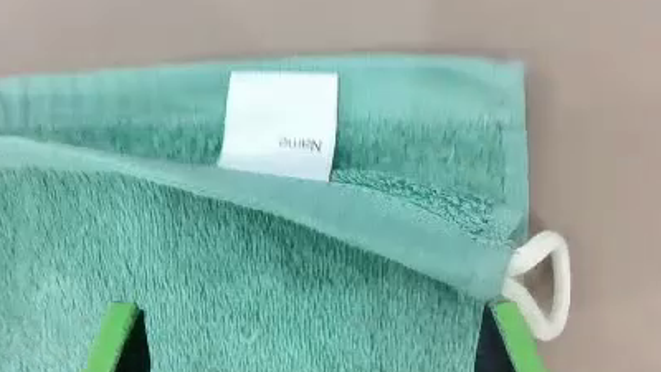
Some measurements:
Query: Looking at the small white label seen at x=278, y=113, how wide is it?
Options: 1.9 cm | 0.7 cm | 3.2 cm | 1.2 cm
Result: 3.2 cm
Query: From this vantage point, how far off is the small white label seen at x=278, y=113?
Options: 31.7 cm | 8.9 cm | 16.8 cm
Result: 16.8 cm
